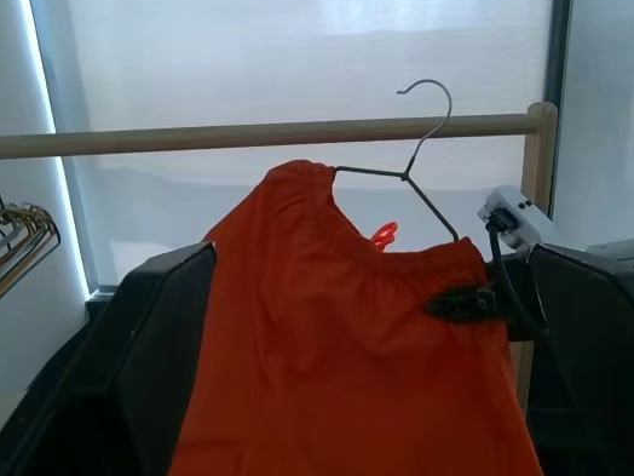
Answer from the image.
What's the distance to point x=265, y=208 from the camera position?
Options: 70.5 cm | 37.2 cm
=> 37.2 cm
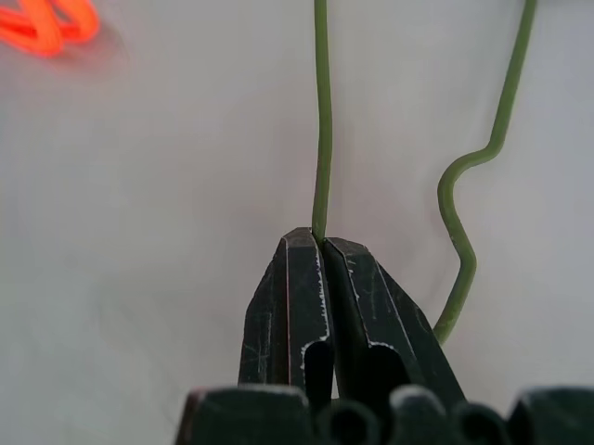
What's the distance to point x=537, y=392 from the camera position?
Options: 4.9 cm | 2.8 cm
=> 4.9 cm
